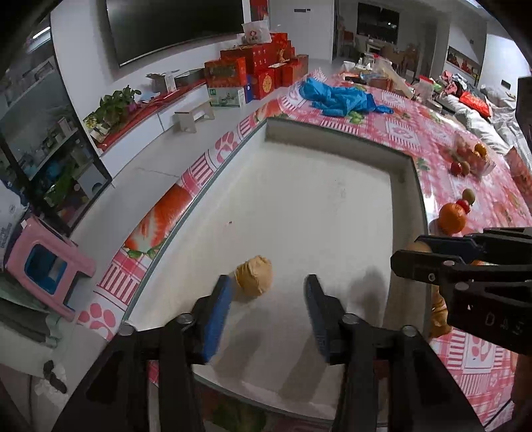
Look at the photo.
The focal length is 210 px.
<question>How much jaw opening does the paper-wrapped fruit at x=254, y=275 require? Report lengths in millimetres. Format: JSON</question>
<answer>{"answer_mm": 27}</answer>
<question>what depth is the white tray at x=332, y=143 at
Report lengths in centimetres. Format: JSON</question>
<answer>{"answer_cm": 24.8}</answer>
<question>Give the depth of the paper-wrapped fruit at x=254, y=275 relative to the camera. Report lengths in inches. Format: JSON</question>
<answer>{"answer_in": 5.3}</answer>
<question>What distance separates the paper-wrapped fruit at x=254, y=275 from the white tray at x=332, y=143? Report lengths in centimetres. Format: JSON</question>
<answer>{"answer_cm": 20.6}</answer>
